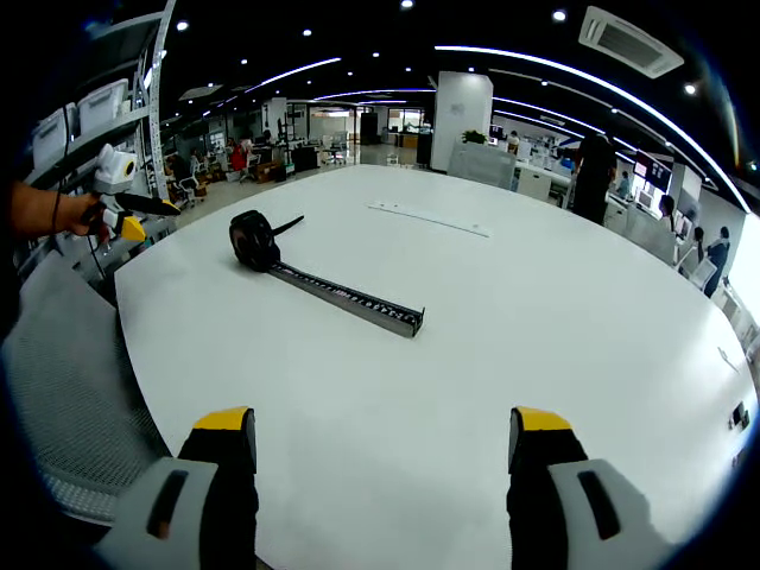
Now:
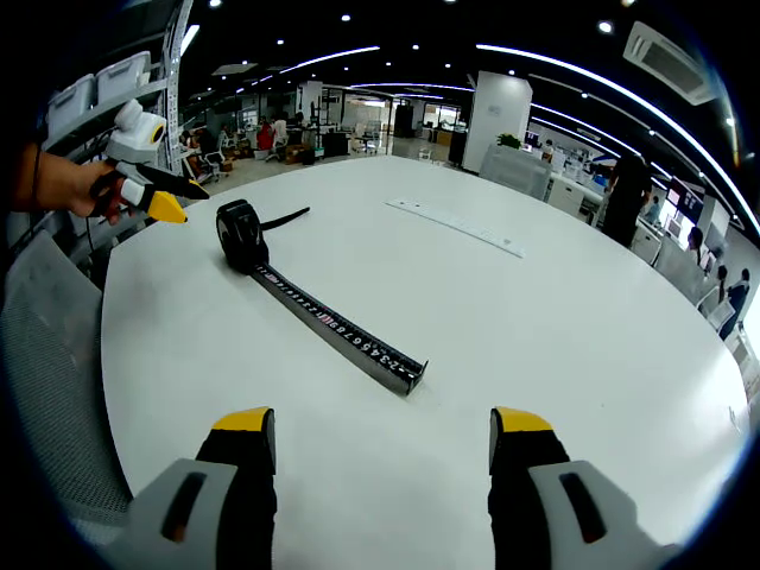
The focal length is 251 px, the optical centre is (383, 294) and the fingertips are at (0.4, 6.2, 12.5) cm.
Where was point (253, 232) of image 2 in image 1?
[267, 235]
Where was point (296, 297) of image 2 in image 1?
[313, 282]
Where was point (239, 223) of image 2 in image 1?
[256, 229]
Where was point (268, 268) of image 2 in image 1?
[282, 265]
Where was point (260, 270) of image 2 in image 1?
[275, 267]
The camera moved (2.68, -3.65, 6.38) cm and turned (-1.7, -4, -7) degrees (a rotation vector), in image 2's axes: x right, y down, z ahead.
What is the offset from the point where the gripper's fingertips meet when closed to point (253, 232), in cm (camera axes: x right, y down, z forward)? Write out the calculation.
In image 1: (267, 235)
Lens distortion: too large to triangulate
Estimated depth ≈ 27.1 cm
Right of the camera ≈ -15.9 cm
Down from the camera ≈ -7.7 cm
From the fingertips = (right, down, depth) - fingertips = (-15.9, -7.7, 27.1) - (0.4, 6.2, 12.5) = (-16.3, -13.9, 14.6) cm
Would the fingertips close on that exact spot? no
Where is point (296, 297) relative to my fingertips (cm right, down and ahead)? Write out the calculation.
In image 1: (313, 282)
Lens distortion: small
With the camera's turn undone = (313, 282) rotated by (1.7, 4, 7) degrees = (334, 268)
Shift in x = 334 - 296 = 38 px
Pixels from centre = 334 - 383 = -49 px
Depth = (focal length · move right - pixels from centre · move ahead) / shift = (251 · 2.68 - (-49) · 6.38) / 38 = (672.68 - (-312.62)) / 38 = 985.3 / 38 = 25.9 cm
Right of the camera ≈ -9.4 cm
Down from the camera ≈ 0.3 cm
From the fingertips = (right, down, depth) - fingertips = (-9.4, 0.3, 25.9) - (0.4, 6.2, 12.5) = (-9.8, -5.9, 13.4) cm
Would the fingertips close on that exact spot? no
